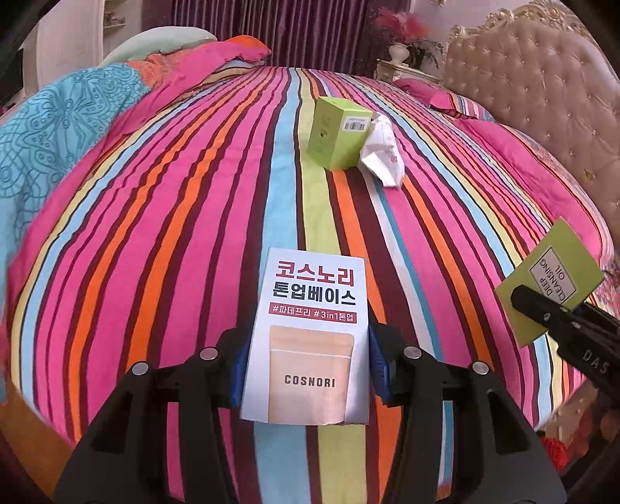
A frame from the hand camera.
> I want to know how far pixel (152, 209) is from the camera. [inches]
8 inches.
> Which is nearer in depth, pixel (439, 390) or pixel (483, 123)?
Pixel (439, 390).
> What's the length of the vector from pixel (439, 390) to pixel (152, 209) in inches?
11 inches.
